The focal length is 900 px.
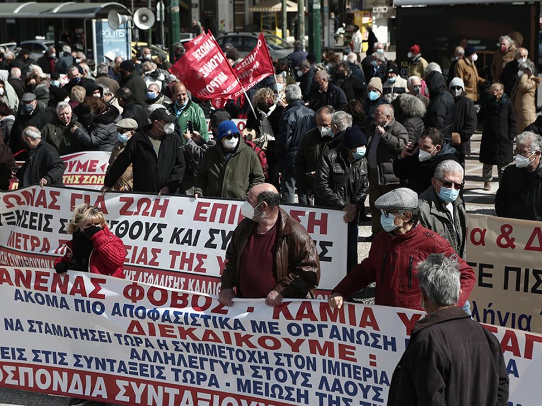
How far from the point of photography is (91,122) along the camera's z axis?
11290 mm

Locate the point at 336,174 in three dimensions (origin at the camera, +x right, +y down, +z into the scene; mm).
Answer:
(596, -264, 8153)

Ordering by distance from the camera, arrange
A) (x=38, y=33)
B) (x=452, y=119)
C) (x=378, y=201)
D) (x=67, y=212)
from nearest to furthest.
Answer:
(x=378, y=201)
(x=67, y=212)
(x=452, y=119)
(x=38, y=33)

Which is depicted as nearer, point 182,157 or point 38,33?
point 182,157

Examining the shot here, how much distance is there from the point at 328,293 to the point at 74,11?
28234mm

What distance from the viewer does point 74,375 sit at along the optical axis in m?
6.30

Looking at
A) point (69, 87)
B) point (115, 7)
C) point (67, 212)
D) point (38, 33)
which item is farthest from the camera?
point (38, 33)

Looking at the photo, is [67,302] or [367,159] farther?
[367,159]

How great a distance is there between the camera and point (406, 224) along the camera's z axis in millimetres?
5322

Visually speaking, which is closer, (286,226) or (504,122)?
(286,226)

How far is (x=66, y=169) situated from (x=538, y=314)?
6124mm

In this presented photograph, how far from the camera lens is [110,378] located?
6.20 metres

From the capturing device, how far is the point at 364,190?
8279mm

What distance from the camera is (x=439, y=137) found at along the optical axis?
7.46 m

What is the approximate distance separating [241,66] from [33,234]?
5.45 meters

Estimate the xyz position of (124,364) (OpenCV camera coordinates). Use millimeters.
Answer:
(-1006, 1111, 6150)

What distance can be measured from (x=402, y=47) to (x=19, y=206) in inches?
509

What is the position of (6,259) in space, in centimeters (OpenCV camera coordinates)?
(-244, 53, 826)

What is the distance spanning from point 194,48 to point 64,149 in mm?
2215

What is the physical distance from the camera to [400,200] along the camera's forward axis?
528 cm

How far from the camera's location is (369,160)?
30.2 feet

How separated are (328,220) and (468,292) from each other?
6.62ft

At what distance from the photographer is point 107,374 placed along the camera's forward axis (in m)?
6.21
